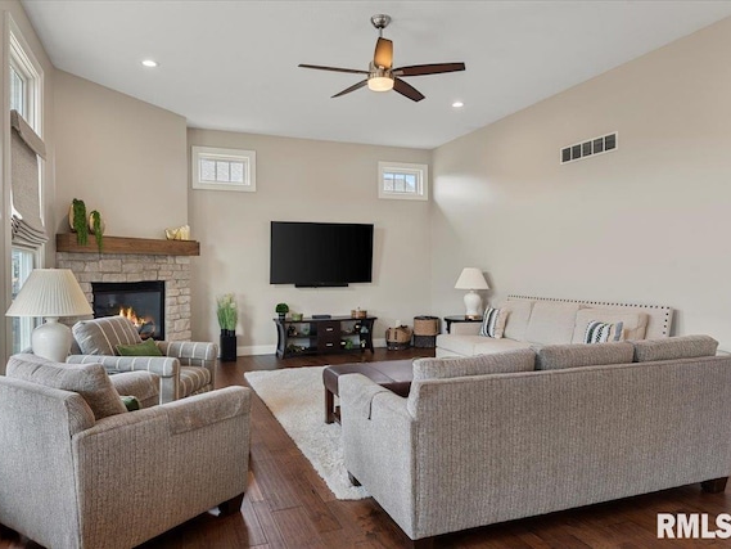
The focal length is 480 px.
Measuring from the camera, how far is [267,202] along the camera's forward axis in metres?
7.01

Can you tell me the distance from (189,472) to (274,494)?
26.8 inches

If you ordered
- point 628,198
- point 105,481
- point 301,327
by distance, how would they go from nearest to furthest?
1. point 105,481
2. point 628,198
3. point 301,327

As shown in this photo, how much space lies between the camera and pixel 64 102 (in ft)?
15.8

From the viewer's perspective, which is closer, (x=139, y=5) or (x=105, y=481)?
(x=105, y=481)

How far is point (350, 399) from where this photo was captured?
103 inches

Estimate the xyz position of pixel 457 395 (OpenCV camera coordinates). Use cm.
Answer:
(40, 52, 209)

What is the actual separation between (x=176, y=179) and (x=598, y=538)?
565 centimetres

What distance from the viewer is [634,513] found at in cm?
253

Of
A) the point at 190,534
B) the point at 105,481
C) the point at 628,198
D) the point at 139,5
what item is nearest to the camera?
the point at 105,481

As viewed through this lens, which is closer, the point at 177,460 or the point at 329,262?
the point at 177,460

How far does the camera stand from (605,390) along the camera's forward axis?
2367 mm

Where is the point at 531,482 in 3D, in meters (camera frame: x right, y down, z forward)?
(0.77, 0.97, 2.27)

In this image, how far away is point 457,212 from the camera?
726cm

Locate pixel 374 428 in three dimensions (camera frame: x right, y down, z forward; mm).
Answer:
(42, 749, 2344)

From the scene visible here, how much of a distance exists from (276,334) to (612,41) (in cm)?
531

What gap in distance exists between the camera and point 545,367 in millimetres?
2360

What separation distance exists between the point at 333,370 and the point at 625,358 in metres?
2.05

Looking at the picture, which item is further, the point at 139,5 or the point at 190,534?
the point at 139,5

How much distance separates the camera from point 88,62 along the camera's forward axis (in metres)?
4.51

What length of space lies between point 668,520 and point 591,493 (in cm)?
45

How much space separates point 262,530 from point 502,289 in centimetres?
474

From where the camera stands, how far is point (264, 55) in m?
4.37
